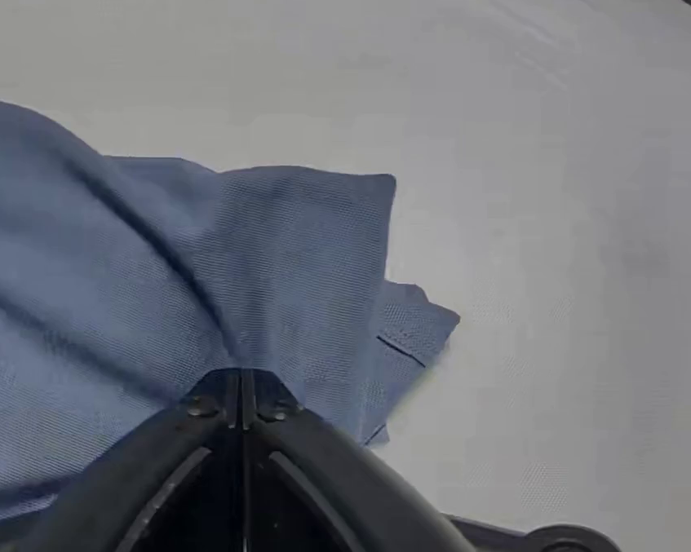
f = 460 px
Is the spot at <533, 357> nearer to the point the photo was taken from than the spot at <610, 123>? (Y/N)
Y
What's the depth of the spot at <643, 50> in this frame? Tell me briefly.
About 0.353 m from the camera.
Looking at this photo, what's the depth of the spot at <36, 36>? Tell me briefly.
Somewhere near 0.242 m.
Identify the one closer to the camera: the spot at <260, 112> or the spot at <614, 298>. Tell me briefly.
Should be the spot at <614, 298>.
